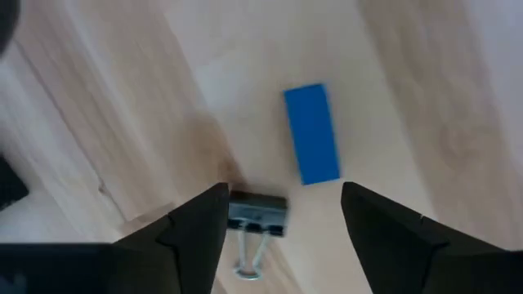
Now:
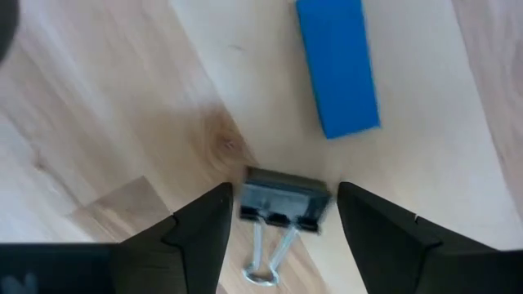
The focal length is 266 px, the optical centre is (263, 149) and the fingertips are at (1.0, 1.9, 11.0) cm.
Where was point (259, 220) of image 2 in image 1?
[242, 229]
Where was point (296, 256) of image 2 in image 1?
[272, 259]
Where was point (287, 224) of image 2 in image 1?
[261, 232]
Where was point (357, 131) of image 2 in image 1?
[324, 180]
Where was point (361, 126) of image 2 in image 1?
[327, 177]
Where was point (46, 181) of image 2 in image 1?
[106, 203]
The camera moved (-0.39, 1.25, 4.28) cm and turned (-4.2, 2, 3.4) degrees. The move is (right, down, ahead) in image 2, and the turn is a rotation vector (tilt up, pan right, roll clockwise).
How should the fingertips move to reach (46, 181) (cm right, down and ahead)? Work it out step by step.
In image 1: (106, 203)
Lens distortion: small
With the camera's turn undone = (106, 203) rotated by (4.2, -2, -3.4) degrees = (98, 193)
Shift in x = 98 − 46 = 52 px
Pixels from centre = 98 − 263 = -165 px
Depth = (focal length × move right − pixels from centre × move ahead) / shift = (266 × (-0.39) − (-165) × 4.28) / 52 = (-103.74 − (-706.2)) / 52 = 602.46 / 52 = 11.6 cm
Right of the camera = (x − centre x) × depth / focal length = (46 − 263) × 11.6 / 266 = -9.5 cm
Down from the camera = (y − centre y) × depth / focal length = (181 − 149) × 11.6 / 266 = 1.4 cm
From the fingertips = (right, down, depth) − fingertips = (-9.5, 1.4, 11.6) − (1.0, 1.9, 11.0) = (-10.5, -0.5, 0.6) cm
If I closed now, would that point be between the fingertips? no
